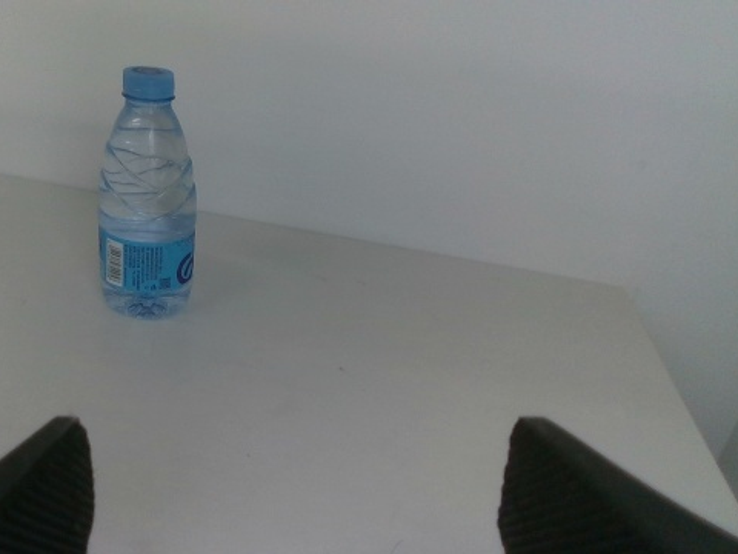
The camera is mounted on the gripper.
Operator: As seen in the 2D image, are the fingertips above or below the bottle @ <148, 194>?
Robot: below
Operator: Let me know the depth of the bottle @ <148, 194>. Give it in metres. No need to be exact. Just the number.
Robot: 0.44
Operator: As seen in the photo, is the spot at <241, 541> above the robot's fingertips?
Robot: no
